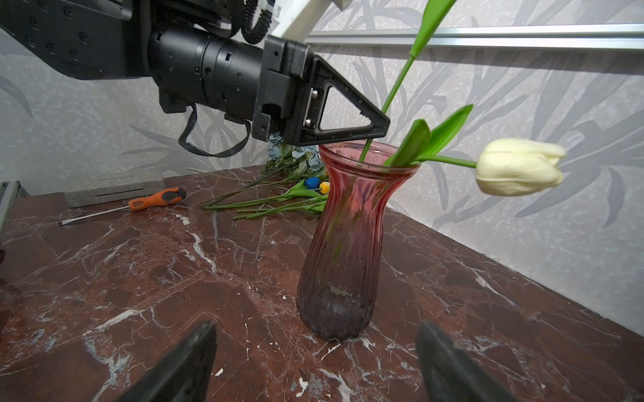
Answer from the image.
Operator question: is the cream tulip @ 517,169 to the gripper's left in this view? no
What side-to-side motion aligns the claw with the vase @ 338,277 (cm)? 2.9cm to the right, roughly.
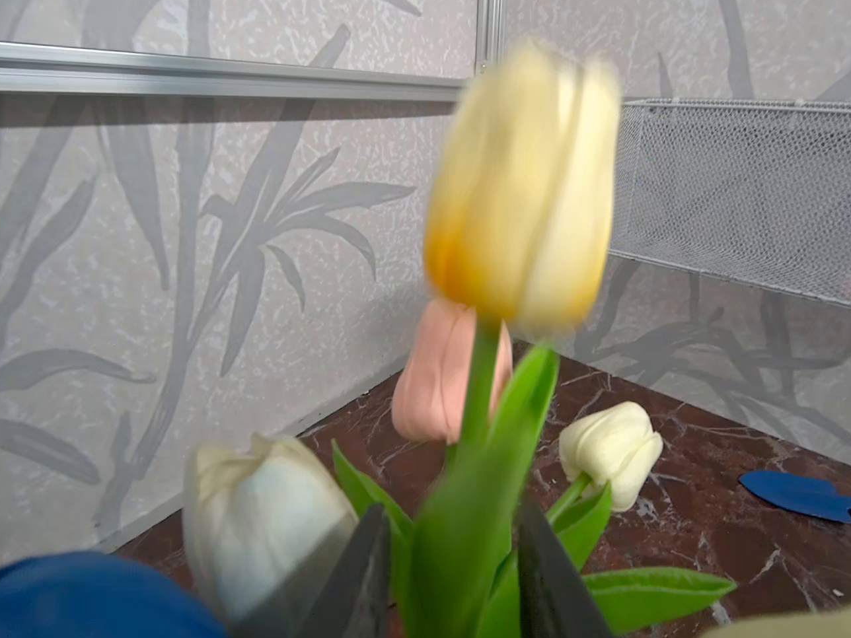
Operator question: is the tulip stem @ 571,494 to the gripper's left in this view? no
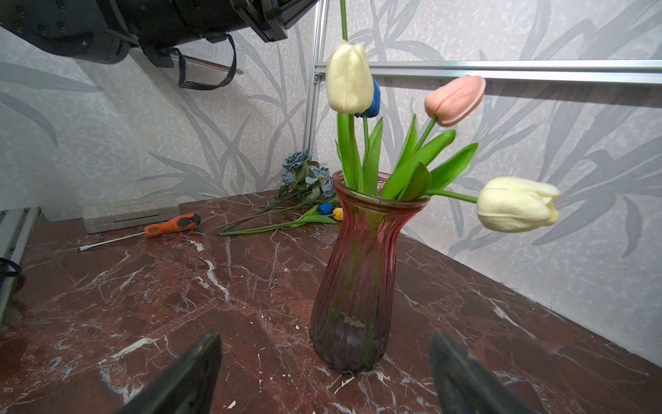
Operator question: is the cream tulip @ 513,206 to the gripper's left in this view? no
